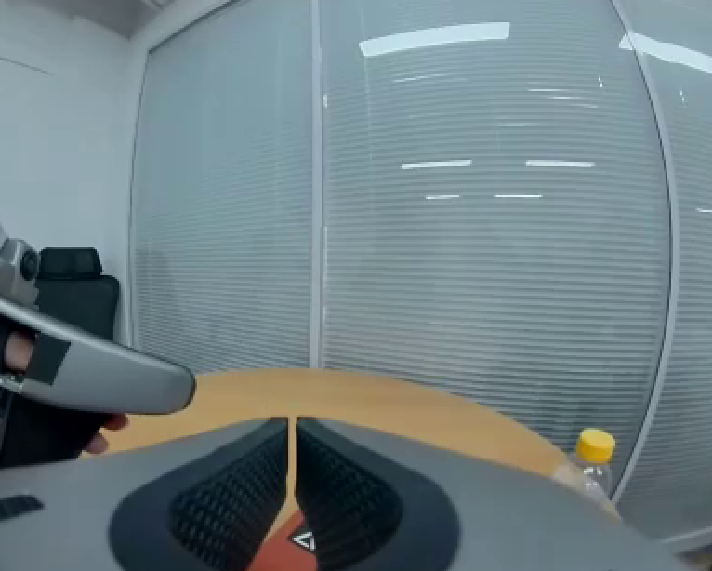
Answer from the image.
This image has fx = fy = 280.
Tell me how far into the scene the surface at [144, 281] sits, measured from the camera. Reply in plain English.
Depth: 111.4 cm.
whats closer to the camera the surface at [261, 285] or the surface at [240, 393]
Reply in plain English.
I'd say the surface at [240, 393].
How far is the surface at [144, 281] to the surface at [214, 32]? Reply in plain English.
roughly 126.3 cm
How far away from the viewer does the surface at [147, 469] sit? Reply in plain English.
That's 4.8 cm.
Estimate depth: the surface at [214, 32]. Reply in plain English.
The depth is 90.1 cm.
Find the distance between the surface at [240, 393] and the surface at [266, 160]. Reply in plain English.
That's roughly 78.0 cm.
